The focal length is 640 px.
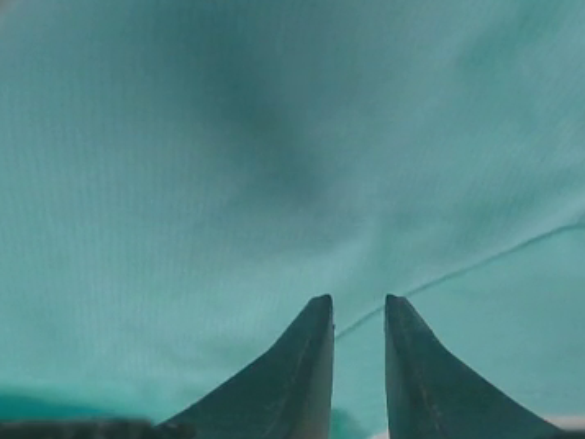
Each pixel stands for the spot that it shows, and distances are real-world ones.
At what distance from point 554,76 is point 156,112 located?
0.089m

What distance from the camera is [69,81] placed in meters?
0.138

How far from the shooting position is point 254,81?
140mm

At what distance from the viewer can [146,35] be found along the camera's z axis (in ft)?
0.431

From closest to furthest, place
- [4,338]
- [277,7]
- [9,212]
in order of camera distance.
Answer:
1. [277,7]
2. [9,212]
3. [4,338]

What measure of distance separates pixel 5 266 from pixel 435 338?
0.121 meters

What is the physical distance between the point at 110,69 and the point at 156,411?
0.454 feet

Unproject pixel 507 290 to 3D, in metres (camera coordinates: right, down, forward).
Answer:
(0.067, 0.022, 0.194)

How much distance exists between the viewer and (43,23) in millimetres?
129

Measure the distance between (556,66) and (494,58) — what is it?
0.014m

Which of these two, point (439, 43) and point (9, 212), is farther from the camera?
point (9, 212)

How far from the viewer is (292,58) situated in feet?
0.449

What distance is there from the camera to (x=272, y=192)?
0.535ft

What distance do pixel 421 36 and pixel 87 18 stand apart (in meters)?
0.067

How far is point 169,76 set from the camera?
0.138 m

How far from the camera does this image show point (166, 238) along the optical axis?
0.172 meters

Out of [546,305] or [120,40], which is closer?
[120,40]

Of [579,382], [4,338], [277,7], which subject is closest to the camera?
[277,7]

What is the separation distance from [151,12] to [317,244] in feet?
0.247

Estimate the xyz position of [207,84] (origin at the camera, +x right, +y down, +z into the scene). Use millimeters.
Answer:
(-18, -29, 140)

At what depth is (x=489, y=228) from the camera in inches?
6.76

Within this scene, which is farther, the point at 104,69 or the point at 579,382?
the point at 579,382

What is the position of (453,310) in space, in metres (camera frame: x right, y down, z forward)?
(0.051, 0.029, 0.201)
